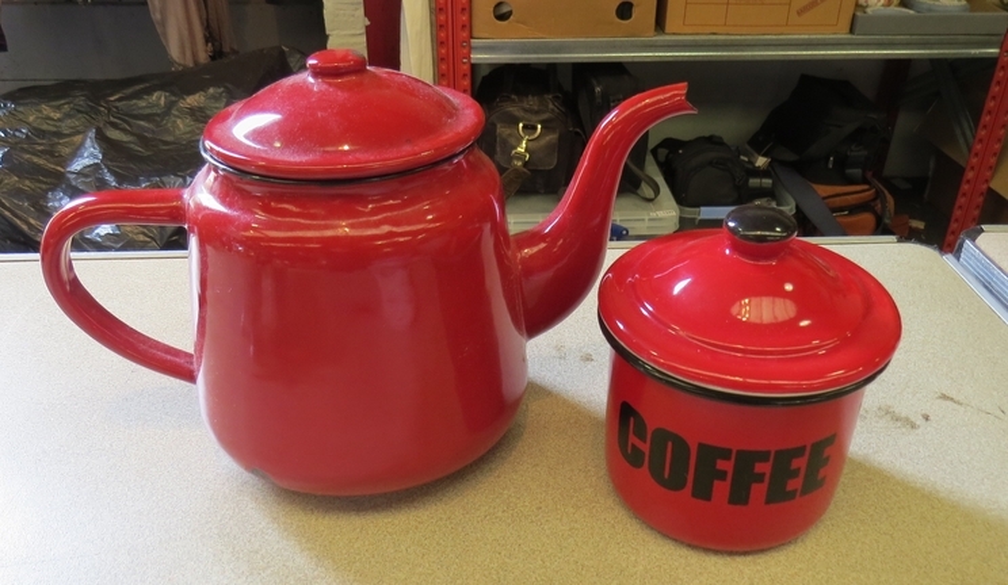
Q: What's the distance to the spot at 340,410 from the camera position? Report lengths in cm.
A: 55.8 centimetres
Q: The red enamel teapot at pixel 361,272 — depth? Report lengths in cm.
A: 52.6 centimetres
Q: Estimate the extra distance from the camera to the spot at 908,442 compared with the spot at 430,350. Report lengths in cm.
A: 10.0 centimetres
